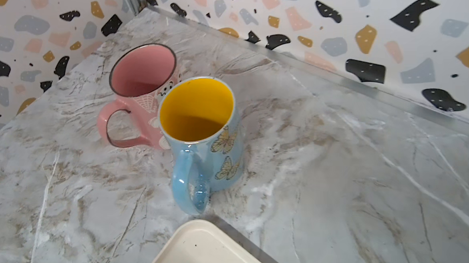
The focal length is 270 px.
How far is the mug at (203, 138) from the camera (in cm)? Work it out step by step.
Real span: about 13.0 cm
Opposite edges: (192, 78), (213, 191)
Span in the image = sqrt((213 - 192)^2 + (191 - 78)^2) = 115 px
Depth = focal length * real span / span in the image = 270 * 13.0 / 115 = 30.5 cm
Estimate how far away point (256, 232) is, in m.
0.317
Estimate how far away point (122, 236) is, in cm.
34.7
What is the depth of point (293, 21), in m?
0.433
